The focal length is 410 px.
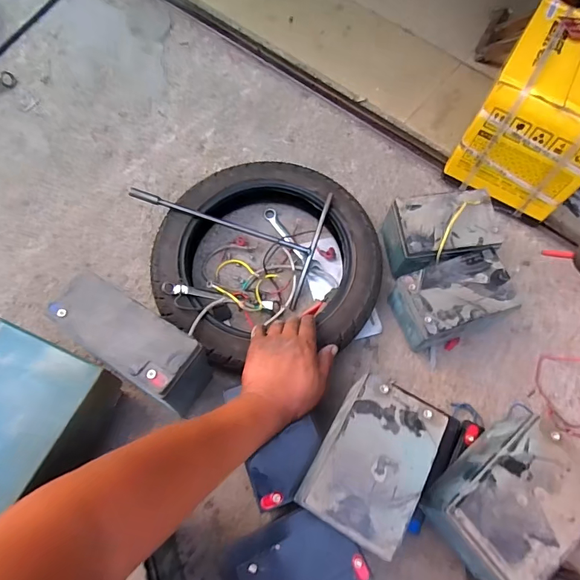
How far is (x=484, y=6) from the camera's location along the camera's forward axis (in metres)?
1.061

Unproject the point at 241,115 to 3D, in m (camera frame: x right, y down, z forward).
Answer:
(-0.096, -0.349, 0.812)

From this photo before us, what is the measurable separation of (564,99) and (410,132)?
0.917 ft

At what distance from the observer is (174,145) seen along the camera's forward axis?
2.588ft

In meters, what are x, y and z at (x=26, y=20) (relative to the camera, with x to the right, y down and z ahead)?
(-0.597, -0.611, 0.920)

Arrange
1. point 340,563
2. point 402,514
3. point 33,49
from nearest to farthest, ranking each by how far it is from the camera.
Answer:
point 402,514 → point 340,563 → point 33,49

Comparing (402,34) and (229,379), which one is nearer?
(229,379)

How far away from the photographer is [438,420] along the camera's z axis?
42.6 cm

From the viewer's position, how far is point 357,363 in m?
0.638

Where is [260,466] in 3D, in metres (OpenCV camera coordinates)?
(-0.035, 0.211, 0.484)

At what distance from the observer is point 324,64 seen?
0.882m

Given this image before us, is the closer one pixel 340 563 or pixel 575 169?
pixel 340 563

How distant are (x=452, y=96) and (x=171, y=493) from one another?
91.0 cm

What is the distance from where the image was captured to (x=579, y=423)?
609 millimetres

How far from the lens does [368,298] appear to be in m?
0.607

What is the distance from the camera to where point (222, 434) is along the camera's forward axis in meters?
0.365

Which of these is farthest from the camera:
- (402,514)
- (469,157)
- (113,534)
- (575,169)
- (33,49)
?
(33,49)

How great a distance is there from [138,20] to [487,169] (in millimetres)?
809

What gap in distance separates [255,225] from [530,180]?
45.5 centimetres

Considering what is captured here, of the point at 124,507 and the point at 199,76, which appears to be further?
the point at 199,76

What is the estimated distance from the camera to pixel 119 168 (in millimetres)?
769

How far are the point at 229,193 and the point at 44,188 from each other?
354mm

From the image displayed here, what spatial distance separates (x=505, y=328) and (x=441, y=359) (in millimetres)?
120
